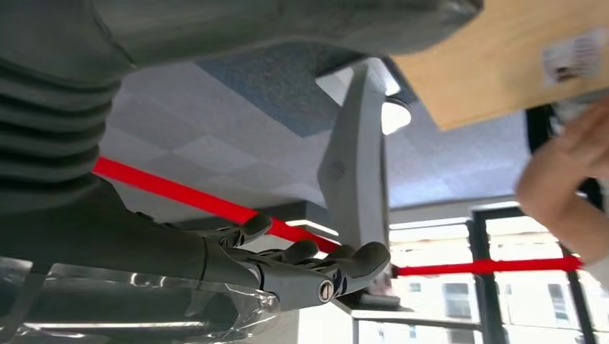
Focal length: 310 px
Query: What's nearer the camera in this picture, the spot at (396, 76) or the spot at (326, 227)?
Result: the spot at (396, 76)
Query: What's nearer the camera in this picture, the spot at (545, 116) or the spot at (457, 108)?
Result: the spot at (457, 108)
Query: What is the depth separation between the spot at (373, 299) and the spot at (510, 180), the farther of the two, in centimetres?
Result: 162.2 centimetres
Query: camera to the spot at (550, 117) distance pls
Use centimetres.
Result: 74.9 centimetres
